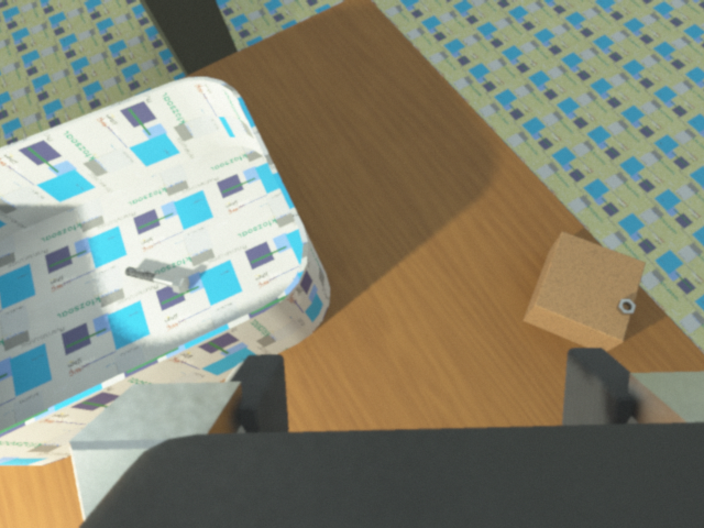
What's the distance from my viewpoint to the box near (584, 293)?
30.2 centimeters

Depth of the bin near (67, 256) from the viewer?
40.7 centimeters

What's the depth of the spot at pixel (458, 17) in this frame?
176.2 centimeters

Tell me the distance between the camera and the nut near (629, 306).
29.2 centimeters

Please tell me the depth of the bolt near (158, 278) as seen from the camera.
37.6 centimeters

